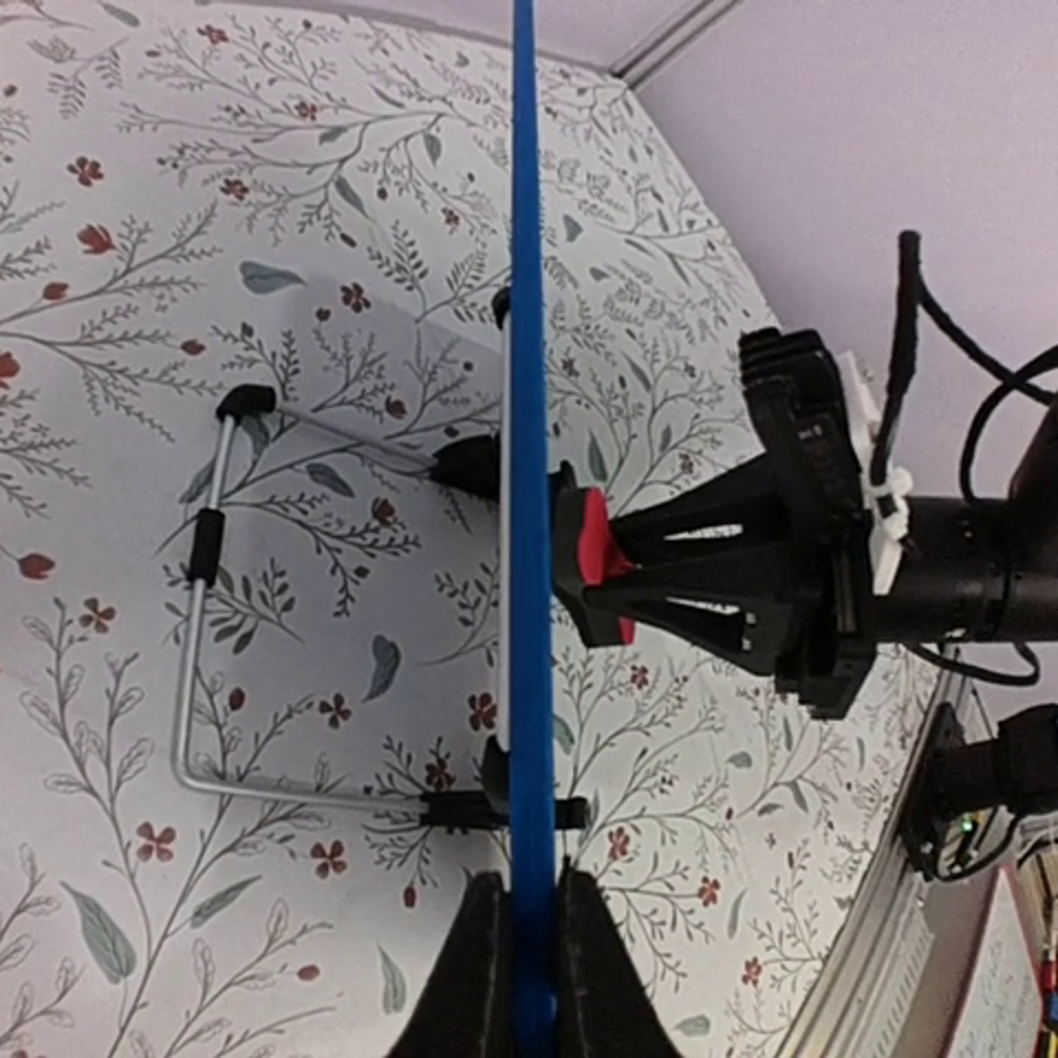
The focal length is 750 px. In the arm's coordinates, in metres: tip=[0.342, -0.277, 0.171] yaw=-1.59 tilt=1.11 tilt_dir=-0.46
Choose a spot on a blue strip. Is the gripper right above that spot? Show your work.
Blue strip: at (530, 527)
Spot straight below the gripper: (189, 871)
Error right in the picture ~ -0.008 m (as if seen from straight overhead; perspective puts the point's pixel right of the landing spot)
Error up in the picture ~ 0.051 m
Picture right, in the arm's axes = (cos(yaw), sin(yaw)) = (cos(-1.59), sin(-1.59)) = (-0.019, -1.000)
Picture up, in the arm's axes = (-sin(yaw), cos(yaw)) = (1.000, -0.019)
Move = error right * picture right + error up * picture up = -0.008 * (-0.019, -1.000) + 0.051 * (1.000, -0.019) = (0.051, 0.007) m
Target = tip + move = (0.342, -0.277) + (0.051, 0.007) = (0.393, -0.270) m
Distance to move = sqrt(0.051**2 + 0.007**2) = 0.051 m
Lined up (within 0.02 m)? 0.051 >= 0.02, so no
